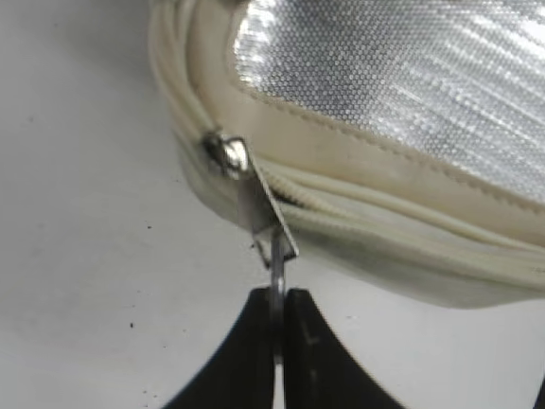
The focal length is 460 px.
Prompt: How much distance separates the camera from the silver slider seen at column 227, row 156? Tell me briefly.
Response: 0.101 metres from the camera.

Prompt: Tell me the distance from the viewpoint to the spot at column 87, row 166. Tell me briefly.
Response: Maybe 0.232 metres.

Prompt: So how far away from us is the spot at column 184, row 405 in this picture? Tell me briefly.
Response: About 0.070 metres.

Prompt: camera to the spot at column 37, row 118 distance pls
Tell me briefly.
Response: Maybe 0.230 metres.

